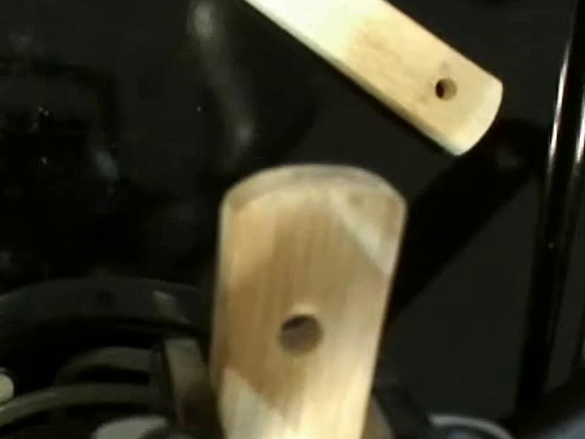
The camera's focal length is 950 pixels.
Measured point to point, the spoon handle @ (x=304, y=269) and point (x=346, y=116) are 7.5 inches apart.
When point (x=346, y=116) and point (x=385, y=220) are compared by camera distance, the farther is point (x=346, y=116).
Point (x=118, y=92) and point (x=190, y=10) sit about 1.4 inches from each other.
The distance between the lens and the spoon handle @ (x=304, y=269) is 5.8 inches.
